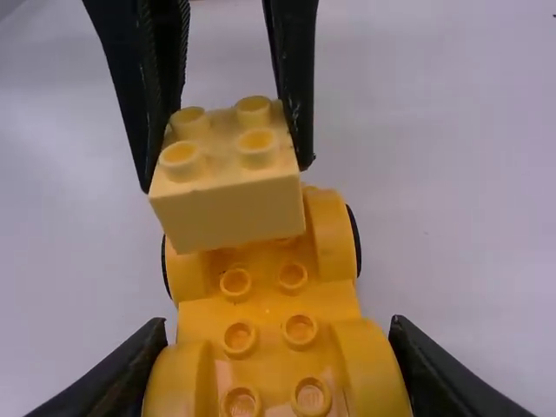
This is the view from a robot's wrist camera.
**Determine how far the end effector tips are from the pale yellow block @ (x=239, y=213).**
It measures 4.0 cm.

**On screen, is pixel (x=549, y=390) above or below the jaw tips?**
Pixel (x=549, y=390) appears below the jaw tips in the frame.

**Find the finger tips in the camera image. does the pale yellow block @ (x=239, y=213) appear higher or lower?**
The pale yellow block @ (x=239, y=213) is higher in the camera image.

